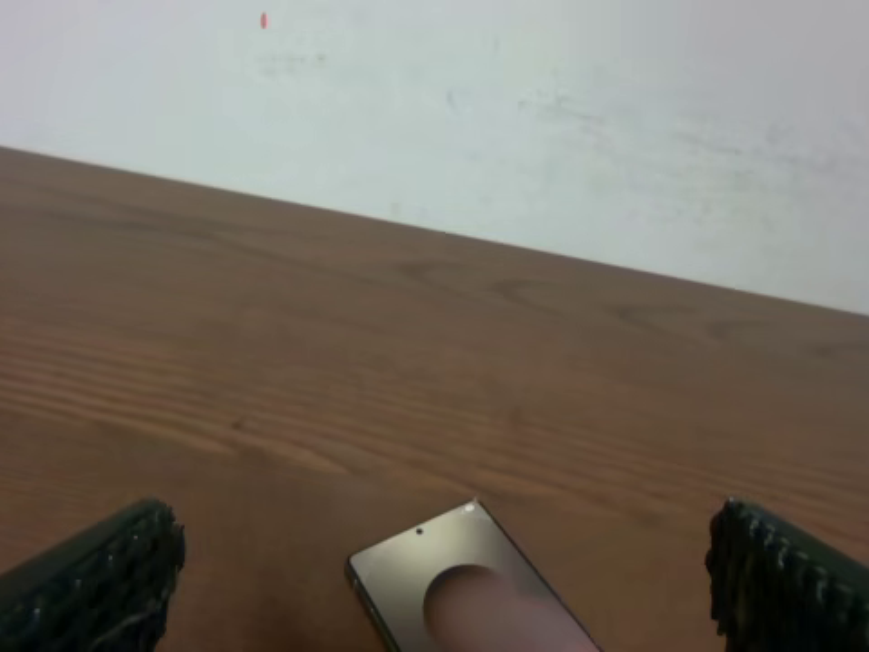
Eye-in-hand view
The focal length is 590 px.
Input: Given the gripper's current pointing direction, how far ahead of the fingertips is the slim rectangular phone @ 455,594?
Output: 10.9 centimeters.
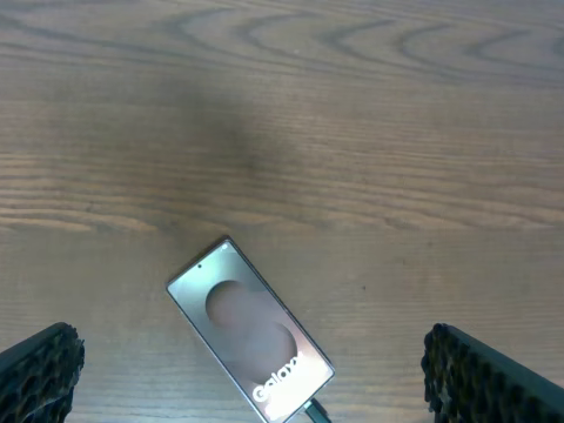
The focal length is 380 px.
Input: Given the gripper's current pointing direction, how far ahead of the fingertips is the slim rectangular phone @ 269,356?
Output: 18.4 centimeters.
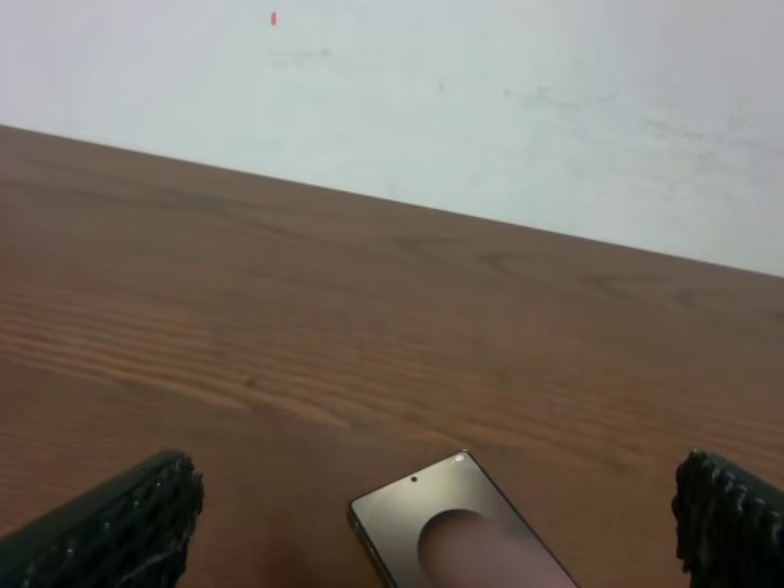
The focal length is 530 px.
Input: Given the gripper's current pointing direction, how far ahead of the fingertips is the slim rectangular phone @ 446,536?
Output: 10.9 centimeters.
